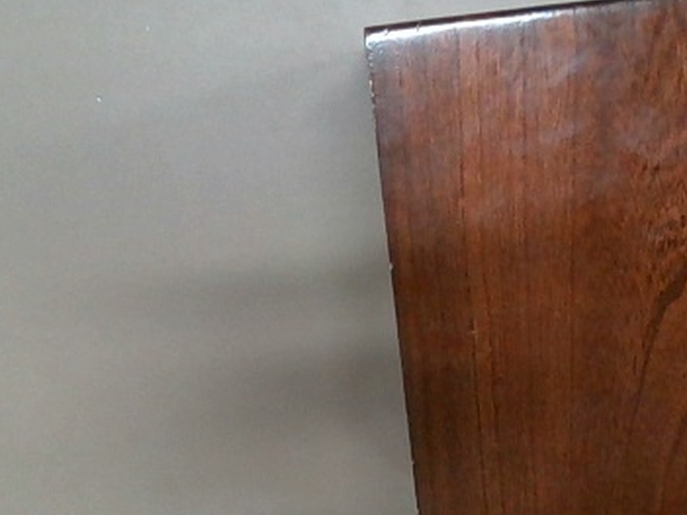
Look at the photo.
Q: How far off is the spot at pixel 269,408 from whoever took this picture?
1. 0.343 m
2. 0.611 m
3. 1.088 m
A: 2
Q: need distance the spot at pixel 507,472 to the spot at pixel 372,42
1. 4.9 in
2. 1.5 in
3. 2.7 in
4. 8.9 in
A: 4
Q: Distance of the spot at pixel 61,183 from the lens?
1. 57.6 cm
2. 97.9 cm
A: 1
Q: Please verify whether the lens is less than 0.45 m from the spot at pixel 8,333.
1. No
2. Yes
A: 1
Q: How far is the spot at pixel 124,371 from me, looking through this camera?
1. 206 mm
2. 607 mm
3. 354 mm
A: 2
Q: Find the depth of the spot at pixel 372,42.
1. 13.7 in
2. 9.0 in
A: 1
